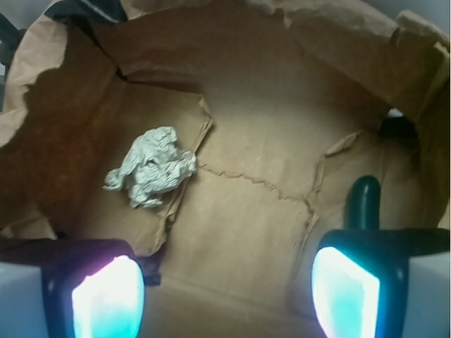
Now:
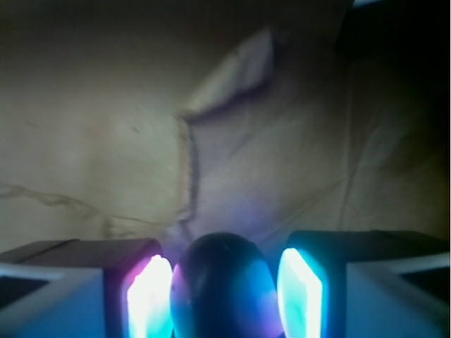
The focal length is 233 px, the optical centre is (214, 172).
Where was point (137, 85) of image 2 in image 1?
[295, 138]
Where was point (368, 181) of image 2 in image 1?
[389, 184]
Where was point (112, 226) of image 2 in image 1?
[283, 193]
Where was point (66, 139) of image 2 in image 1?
[265, 157]
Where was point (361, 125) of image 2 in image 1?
[387, 163]
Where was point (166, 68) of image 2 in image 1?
[308, 132]
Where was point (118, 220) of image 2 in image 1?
[286, 191]
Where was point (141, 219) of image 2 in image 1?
[296, 192]
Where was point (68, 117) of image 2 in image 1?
[266, 147]
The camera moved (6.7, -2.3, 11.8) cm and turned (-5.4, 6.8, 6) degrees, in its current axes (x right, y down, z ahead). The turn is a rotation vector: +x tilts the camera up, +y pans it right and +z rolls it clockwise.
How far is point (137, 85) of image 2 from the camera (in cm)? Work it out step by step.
Same point in image 1: (295, 138)
Lens distortion: small
Without the rotation = (295, 138) rotated by (5.4, -6.8, -6) degrees = (261, 110)
Shift in x = 261 - 137 = 124 px
Pixels from centre = 261 - 214 = 47 px
Depth = (focal length · move right - pixels from centre · move ahead) / shift = (233 · 6.7 - 47 · 11.8) / 124 = (1561.1 - 554.6) / 124 = 1006.5 / 124 = 8.1 cm
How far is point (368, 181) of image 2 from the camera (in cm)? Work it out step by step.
Same point in image 1: (389, 184)
Lens distortion: too large to triangulate
Depth ≈ 6.8 cm
